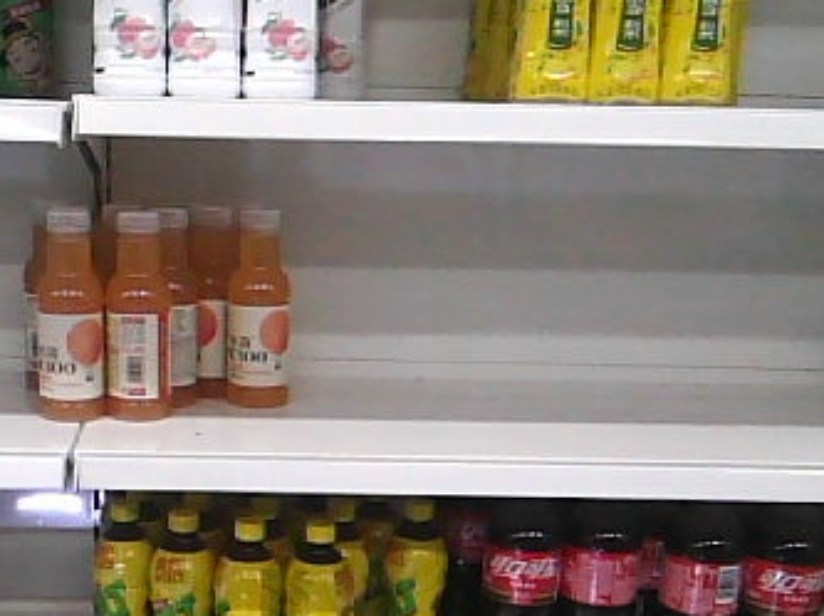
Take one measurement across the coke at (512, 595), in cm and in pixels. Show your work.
Real span ~ 7.2 cm
Opposite edges: (484, 594), (555, 599)
Apparent span = sqrt((555 - 484)**2 + (599 - 594)**2) = 71 px
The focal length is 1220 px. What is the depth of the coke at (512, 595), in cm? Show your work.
Distance = focal length * real span / apparent span = 1220 * 7.2 / 71 = 123.7 cm
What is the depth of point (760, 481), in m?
1.074
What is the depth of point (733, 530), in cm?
124.0
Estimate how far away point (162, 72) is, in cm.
106.0
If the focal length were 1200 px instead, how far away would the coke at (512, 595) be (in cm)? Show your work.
Distance = focal length * real span / apparent span = 1200 * 7.2 / 71 = 121.7 cm
